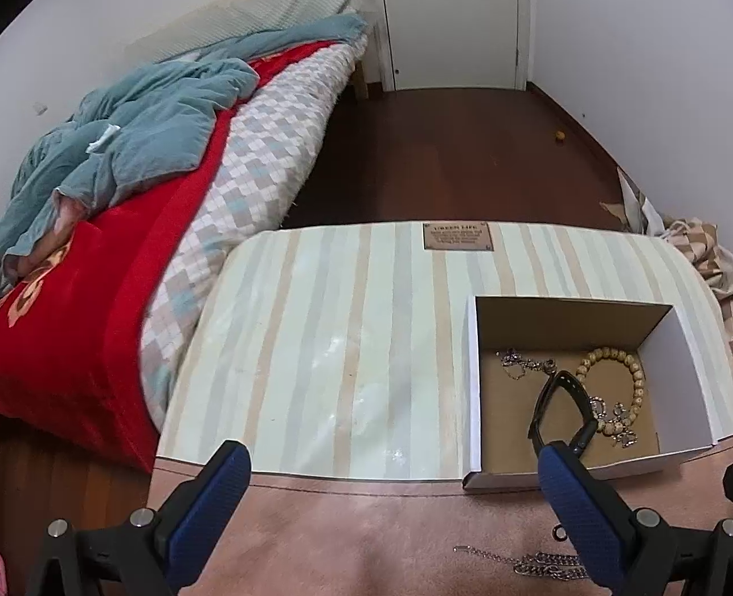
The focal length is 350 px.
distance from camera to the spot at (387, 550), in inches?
7.7 in or so.
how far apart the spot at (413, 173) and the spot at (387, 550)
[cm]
Approximately 128.6 cm.
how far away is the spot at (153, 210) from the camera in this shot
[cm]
The camera is 43.4 cm from the spot at (153, 210).
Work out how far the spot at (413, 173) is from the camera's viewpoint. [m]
Looks like 1.287 m.
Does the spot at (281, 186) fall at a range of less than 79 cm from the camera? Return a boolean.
True
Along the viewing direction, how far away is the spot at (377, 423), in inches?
I'd estimate 10.1 in.
